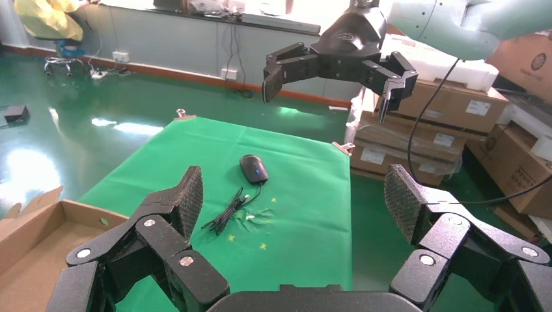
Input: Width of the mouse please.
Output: around 2.2in
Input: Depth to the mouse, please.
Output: around 27.4in
